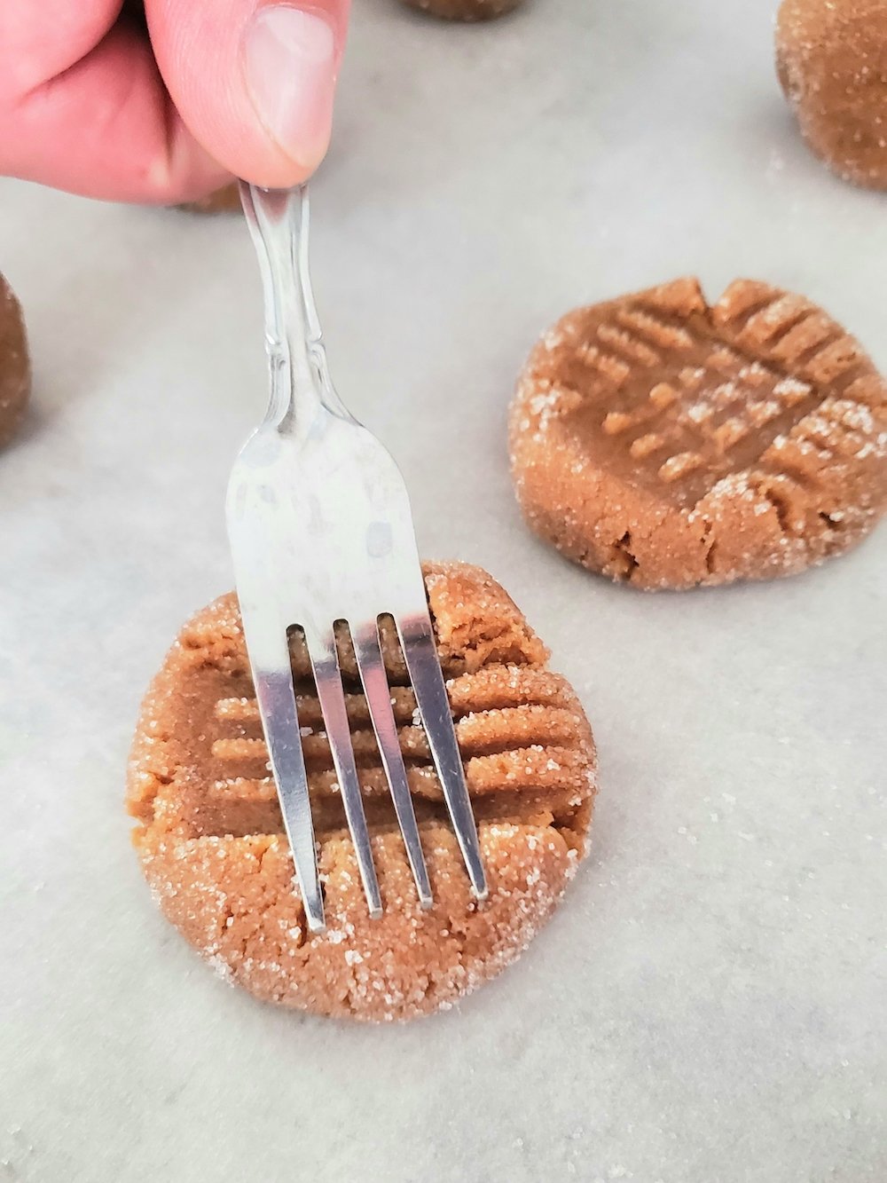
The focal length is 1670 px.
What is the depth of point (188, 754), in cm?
21.8
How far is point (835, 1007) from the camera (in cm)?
22.0
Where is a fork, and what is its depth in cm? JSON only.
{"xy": [328, 571], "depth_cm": 21.2}
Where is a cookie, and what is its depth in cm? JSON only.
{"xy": [248, 844], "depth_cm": 21.0}
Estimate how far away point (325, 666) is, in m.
0.211
